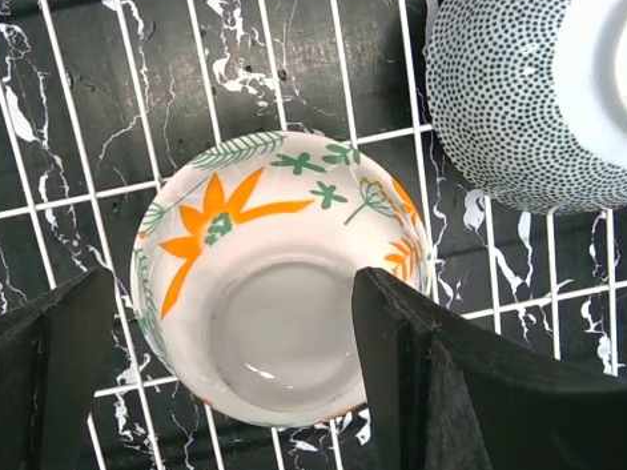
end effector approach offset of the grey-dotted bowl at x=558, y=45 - 5.8 cm.
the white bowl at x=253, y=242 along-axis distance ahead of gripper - 1.3 cm.
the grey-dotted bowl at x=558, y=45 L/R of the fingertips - Right.
